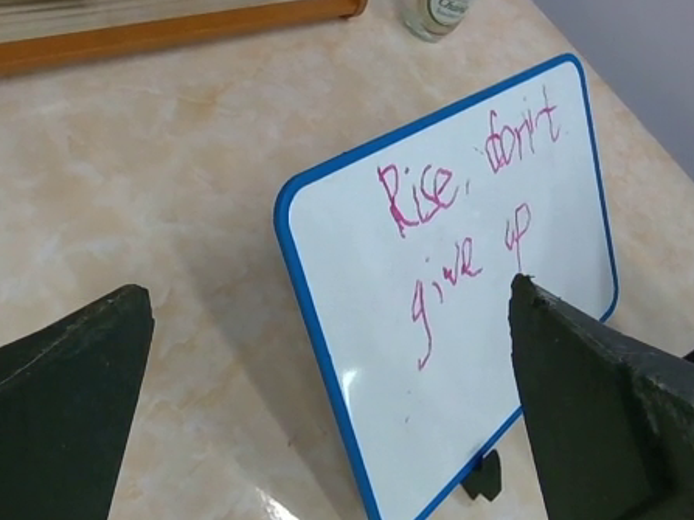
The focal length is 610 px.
Tell me the distance between the camera and the surface at column 424, row 11. (Unit: metres)
=> 0.605 m
Need depth of the surface at column 634, row 278 from the camera. (Unit: metres)
=> 0.590 m
Distance, the surface at column 634, row 278 to the surface at column 317, row 305? (Unit: metres)
=> 0.415 m
depth of the surface at column 317, row 305
(Unit: metres)
=> 0.290 m
Need depth of the surface at column 123, row 269 from the camera. (Unit: metres)
=> 0.372 m
